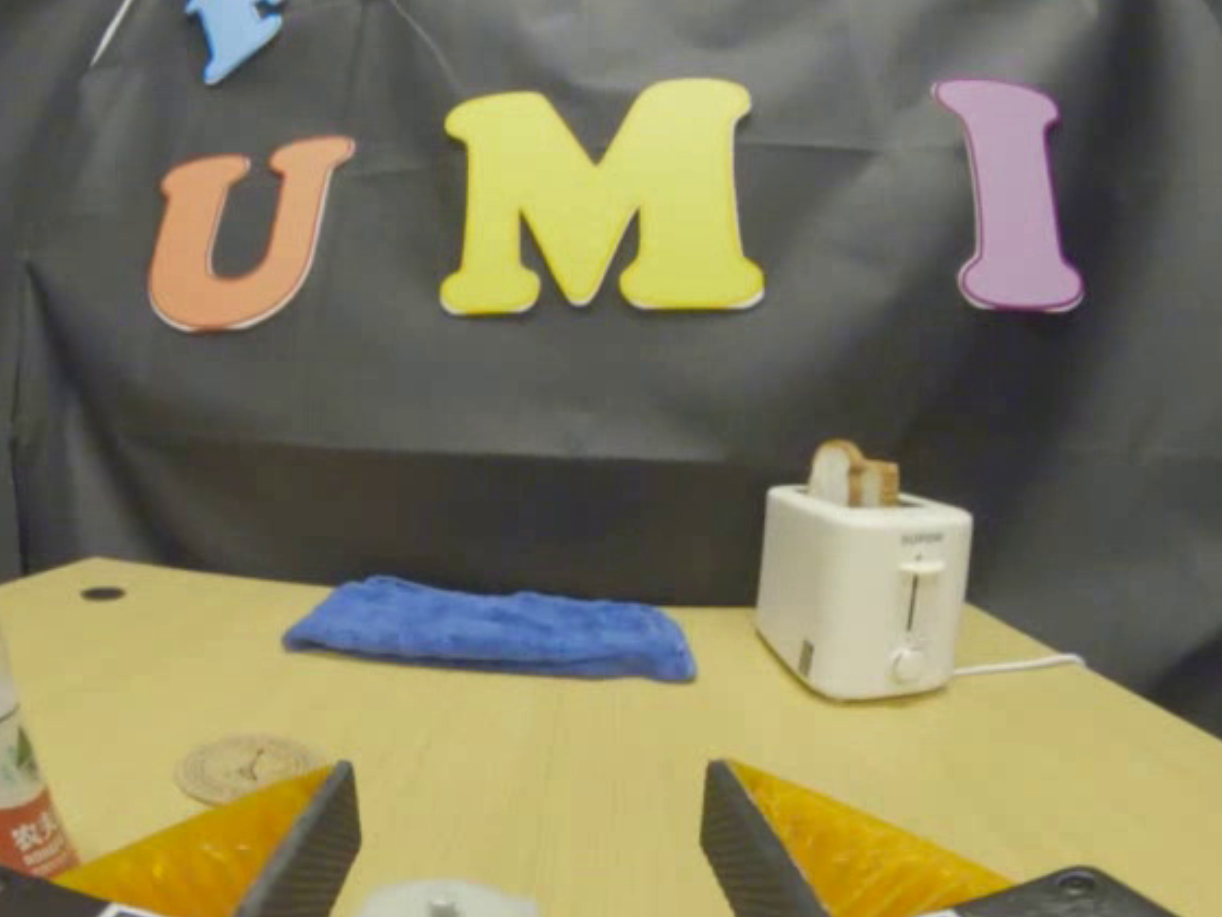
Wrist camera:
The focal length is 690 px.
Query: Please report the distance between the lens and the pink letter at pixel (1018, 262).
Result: 56.5 cm
